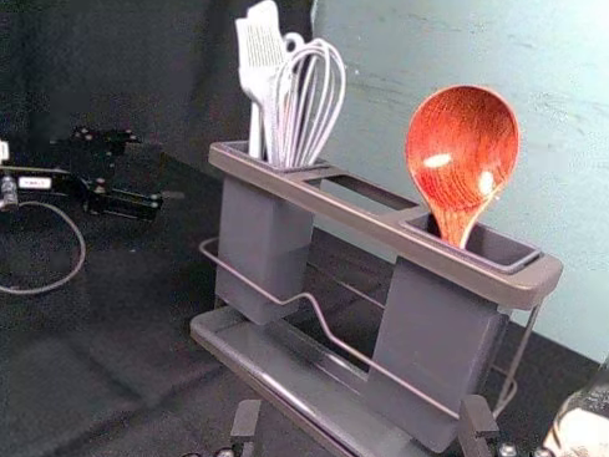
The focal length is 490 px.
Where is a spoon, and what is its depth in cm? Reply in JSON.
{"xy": [462, 138], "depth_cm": 27.6}
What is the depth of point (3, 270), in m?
0.435
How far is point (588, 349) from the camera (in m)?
0.761
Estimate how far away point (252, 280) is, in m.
0.351
